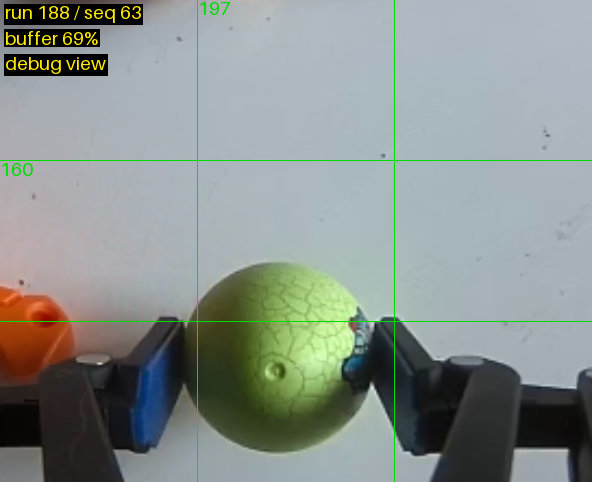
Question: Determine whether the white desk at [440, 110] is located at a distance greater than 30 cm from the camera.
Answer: No.

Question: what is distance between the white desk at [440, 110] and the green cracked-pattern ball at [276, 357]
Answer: Roughly 14.9 cm.

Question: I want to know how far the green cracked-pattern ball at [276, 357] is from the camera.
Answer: Roughly 11.6 cm.

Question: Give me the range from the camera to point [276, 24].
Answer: Roughly 25.4 cm.

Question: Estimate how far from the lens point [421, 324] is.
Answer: Roughly 20.9 cm.

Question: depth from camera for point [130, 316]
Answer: Roughly 22.0 cm.

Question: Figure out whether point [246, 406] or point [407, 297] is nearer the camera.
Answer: Point [246, 406].

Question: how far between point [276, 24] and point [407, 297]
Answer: Roughly 12.7 cm.

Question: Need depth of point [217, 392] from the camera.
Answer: Roughly 12.0 cm.

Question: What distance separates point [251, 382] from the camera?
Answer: Roughly 11.6 cm.

